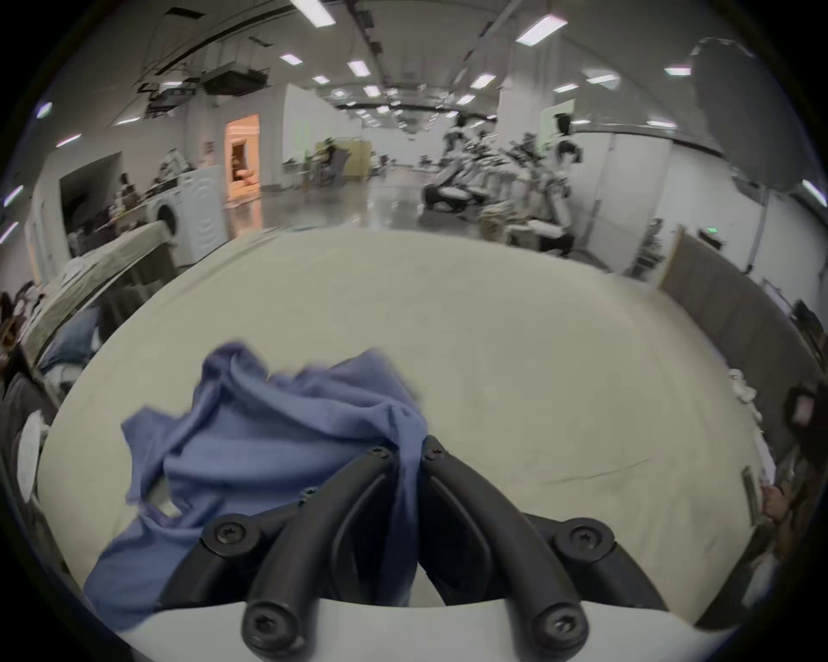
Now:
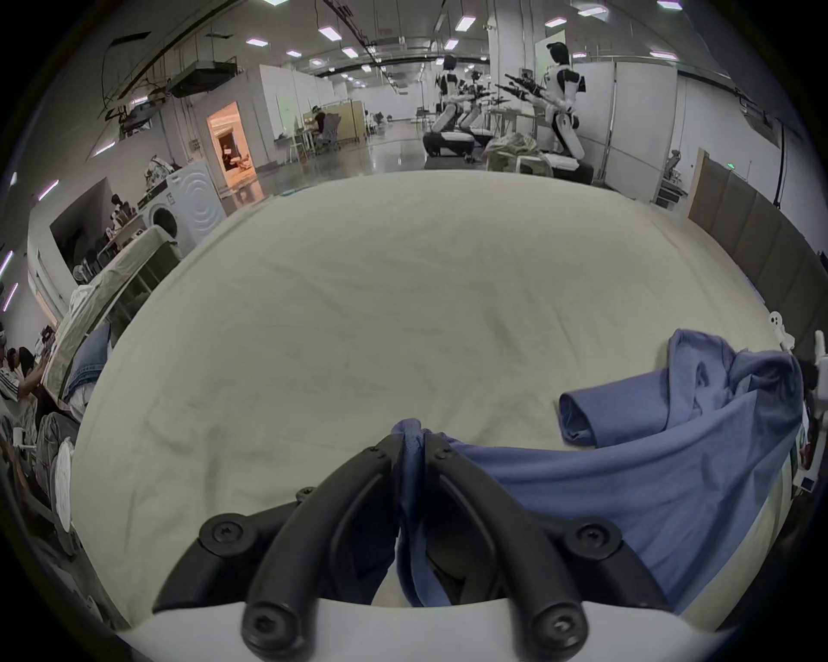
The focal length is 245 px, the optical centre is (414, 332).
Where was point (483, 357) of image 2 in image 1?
[469, 415]
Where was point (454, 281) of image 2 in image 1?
[448, 350]
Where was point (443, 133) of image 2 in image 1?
[441, 188]
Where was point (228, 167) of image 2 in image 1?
[234, 178]
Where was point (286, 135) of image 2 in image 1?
[296, 161]
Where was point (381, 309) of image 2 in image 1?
[388, 367]
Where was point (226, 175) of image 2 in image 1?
[230, 186]
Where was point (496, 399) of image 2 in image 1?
[477, 449]
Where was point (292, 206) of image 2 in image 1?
[300, 244]
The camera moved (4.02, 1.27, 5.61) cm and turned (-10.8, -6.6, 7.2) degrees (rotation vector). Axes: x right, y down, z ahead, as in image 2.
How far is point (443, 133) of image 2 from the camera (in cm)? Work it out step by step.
In image 1: (441, 188)
Lens distortion: too large to triangulate
Depth ~ 265.1 cm
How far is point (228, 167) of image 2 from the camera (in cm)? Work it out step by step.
In image 1: (234, 178)
Lens distortion: too large to triangulate
Depth ~ 458.1 cm
